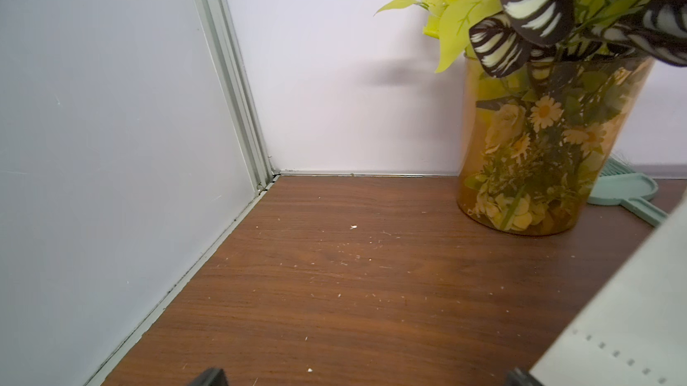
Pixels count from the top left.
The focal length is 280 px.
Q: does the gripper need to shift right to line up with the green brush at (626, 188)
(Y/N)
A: Y
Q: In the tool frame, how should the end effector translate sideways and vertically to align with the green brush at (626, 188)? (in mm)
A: 346 right, 44 down
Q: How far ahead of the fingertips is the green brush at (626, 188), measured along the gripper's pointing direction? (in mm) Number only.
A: 280
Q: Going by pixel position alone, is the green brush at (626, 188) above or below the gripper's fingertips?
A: above
